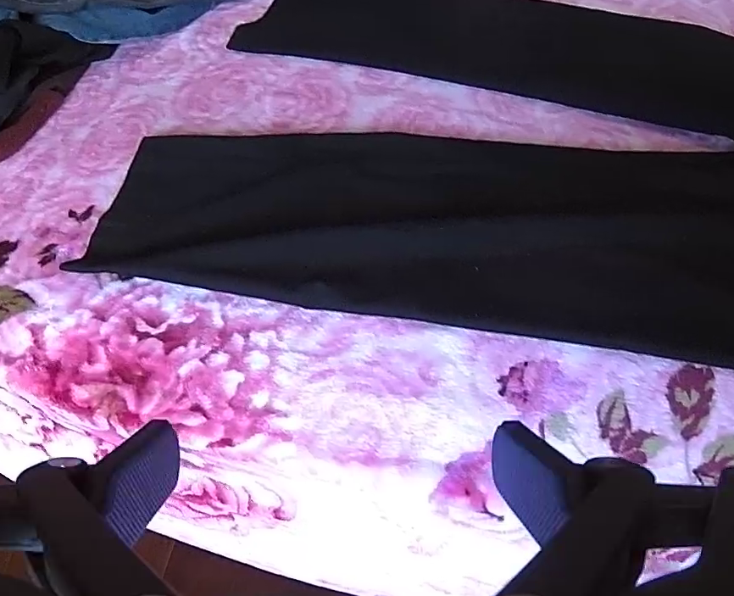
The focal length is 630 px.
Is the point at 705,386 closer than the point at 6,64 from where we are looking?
Yes

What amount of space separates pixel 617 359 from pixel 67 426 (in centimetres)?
44.5

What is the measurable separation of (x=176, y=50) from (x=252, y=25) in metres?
0.101

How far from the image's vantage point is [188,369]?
45.8cm

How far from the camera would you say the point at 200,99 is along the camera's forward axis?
2.138 feet

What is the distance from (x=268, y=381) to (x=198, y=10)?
1.818 ft

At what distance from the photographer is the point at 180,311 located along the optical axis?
48.5 centimetres

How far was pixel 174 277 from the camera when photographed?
0.495 metres

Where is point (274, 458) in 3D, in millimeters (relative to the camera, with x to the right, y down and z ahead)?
(-64, 112, 425)

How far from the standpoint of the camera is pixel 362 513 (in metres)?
0.428

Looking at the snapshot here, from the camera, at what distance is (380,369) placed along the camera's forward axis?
0.448 metres

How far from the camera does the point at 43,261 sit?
521mm

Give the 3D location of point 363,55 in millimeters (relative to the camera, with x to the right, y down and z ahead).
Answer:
(-3, -274, 673)

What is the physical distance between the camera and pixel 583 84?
61.2 cm

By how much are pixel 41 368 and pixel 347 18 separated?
0.536 meters

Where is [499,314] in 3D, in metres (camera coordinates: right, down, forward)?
(0.099, 0.012, 0.459)

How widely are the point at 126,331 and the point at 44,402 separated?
10.3 centimetres

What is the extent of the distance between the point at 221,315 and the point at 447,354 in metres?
0.177

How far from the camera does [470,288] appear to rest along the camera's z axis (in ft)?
1.561
